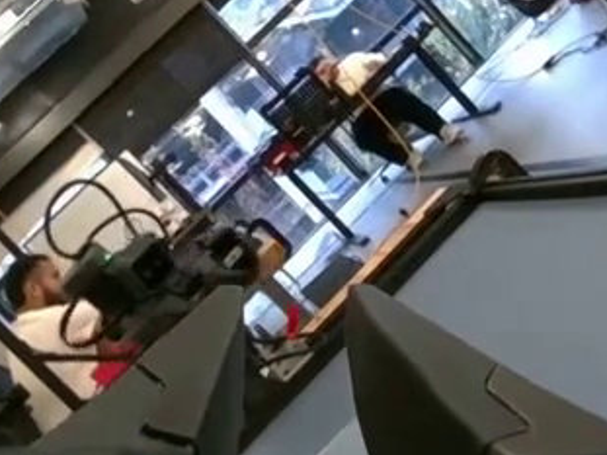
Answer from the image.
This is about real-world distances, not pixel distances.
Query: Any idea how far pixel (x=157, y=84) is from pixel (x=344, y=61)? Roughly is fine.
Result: Around 1.1 metres, point to point.
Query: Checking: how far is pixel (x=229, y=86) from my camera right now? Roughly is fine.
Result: About 3.7 metres from the camera.
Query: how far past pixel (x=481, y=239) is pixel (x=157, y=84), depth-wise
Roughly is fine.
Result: Roughly 2.9 metres.
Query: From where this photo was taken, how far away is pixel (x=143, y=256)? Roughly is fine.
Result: Looks like 0.6 metres.
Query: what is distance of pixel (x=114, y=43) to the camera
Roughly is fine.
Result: It's roughly 3.6 metres from the lens.
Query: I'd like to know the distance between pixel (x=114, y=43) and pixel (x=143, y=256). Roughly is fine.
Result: About 3.3 metres apart.
